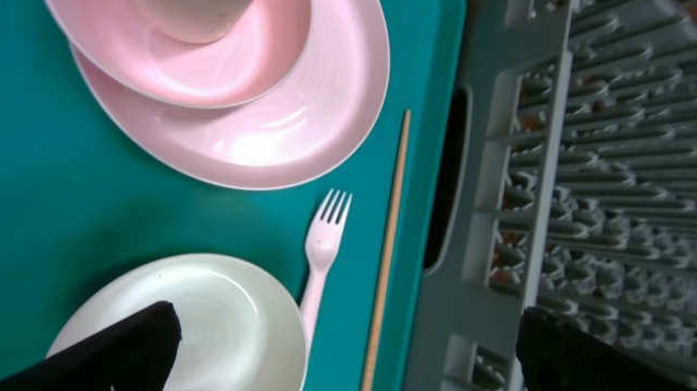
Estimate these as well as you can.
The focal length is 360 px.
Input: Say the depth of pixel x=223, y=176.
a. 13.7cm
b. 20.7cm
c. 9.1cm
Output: b
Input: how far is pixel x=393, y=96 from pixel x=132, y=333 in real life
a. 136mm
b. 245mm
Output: b
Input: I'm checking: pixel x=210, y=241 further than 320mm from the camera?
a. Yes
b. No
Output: b
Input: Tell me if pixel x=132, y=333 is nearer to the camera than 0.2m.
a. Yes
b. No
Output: a
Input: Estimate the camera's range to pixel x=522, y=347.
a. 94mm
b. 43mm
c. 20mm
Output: a
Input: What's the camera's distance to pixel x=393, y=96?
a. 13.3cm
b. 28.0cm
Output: b
